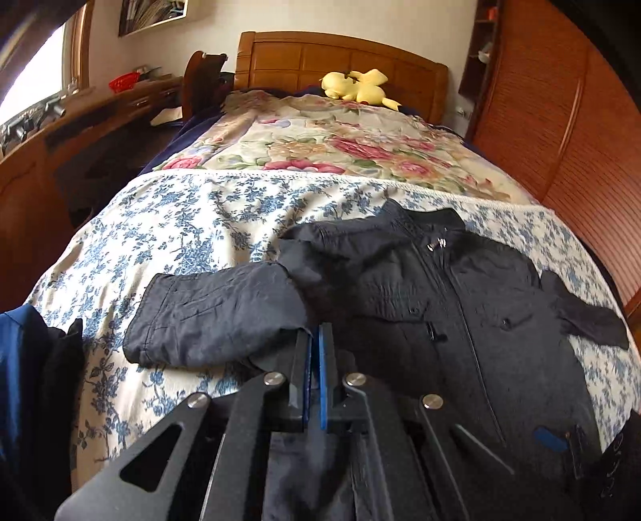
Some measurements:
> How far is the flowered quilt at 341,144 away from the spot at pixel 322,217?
47.5 cm
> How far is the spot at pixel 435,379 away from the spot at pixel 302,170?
52.0 cm
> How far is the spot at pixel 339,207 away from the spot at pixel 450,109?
177.6 cm
